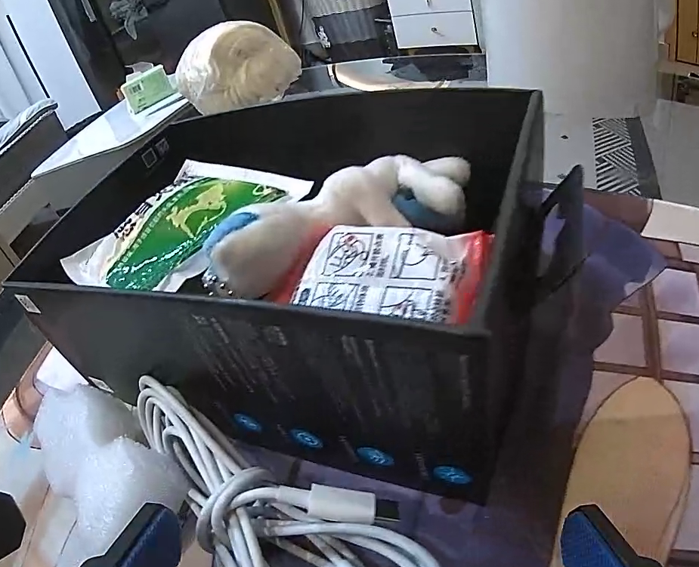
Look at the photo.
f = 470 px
Question: In this picture, how far from the camera is the point at x=256, y=145?
Answer: 20.6 cm

Question: Between the point at x=122, y=270 and the point at x=416, y=153, what's the distance?
Answer: 12.0 cm

Question: Could you estimate how far the point at x=360, y=189 is from the camera?
Answer: 15.0 cm

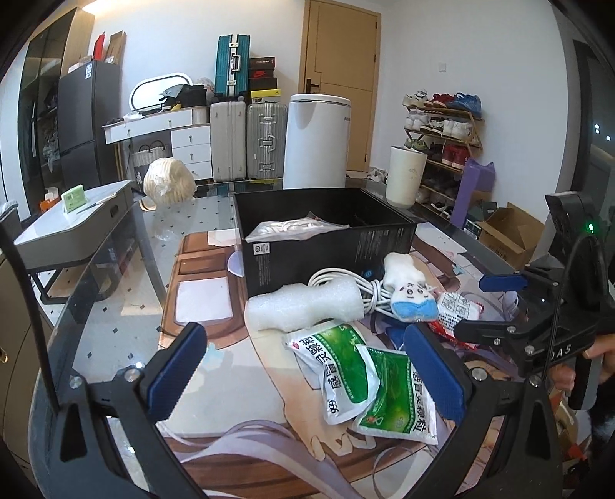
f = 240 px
Question: In this picture, how far from the camera is the point at x=373, y=204?
Answer: 28.8 cm

Question: Between the point at x=182, y=127 and the point at x=481, y=130, what's the distance?
Answer: 231.8 cm

Question: Could you estimate how far the point at x=251, y=199 is from the camera?
Answer: 26.8 cm

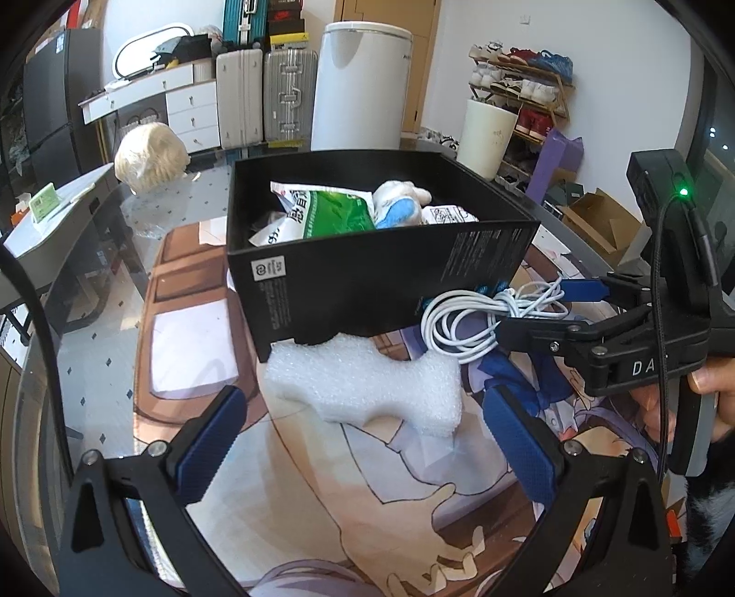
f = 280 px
Question: In this picture, how far from the camera is the point at x=274, y=292?
Answer: 11.2 cm

Question: Between the point at x=274, y=292 and the point at x=297, y=121, what's the distance?
Answer: 192.3 cm

Question: Could you estimate how far the point at x=282, y=400 is from the camera?
Answer: 13.2 cm

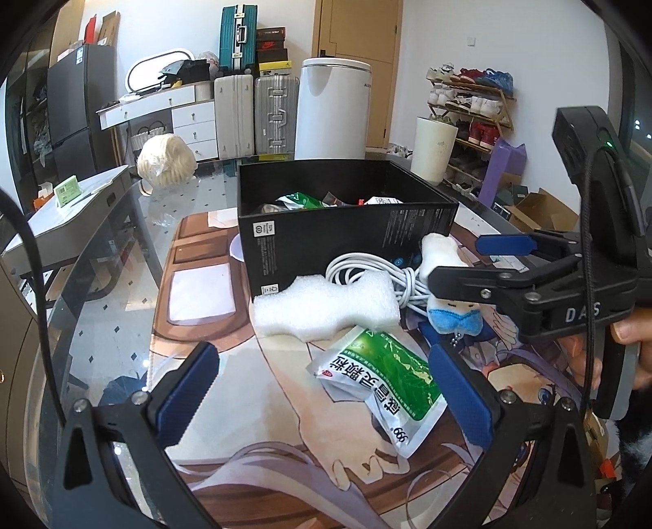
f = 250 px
Question: In this picture, how far from the camera is the point at x=384, y=139?
Answer: 250.0 cm

Question: Between the point at x=386, y=79 and the point at x=395, y=100, what's the distance?
Answer: 26.3 cm

Question: Could you estimate how far the point at x=340, y=478 is from the camera?
Answer: 9.5 cm

